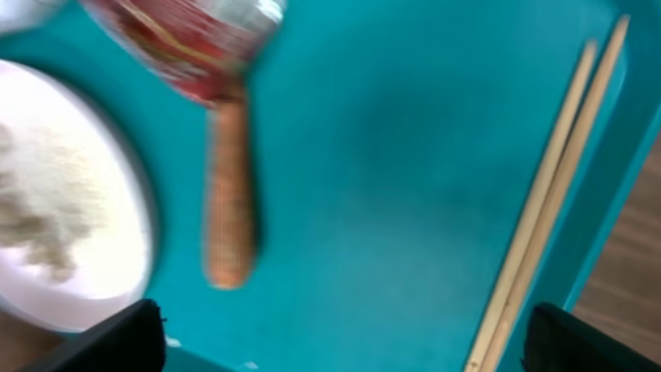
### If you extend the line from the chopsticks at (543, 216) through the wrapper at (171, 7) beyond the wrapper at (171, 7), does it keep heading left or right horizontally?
Left.

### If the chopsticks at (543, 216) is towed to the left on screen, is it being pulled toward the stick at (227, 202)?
Yes.

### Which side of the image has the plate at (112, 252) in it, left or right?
Left.

